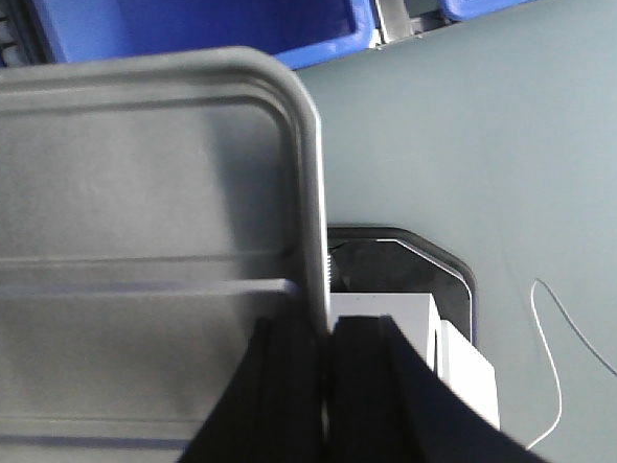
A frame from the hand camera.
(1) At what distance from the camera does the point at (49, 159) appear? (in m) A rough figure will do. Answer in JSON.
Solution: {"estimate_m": 0.12}
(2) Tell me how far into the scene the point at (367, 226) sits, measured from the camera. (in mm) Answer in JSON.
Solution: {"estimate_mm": 934}
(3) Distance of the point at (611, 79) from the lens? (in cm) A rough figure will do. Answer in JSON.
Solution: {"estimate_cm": 86}
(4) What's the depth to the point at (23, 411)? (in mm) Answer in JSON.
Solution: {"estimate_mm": 157}
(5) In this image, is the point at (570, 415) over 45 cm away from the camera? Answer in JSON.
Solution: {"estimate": true}
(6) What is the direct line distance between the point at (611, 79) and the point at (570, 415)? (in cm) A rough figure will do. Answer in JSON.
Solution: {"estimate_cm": 66}
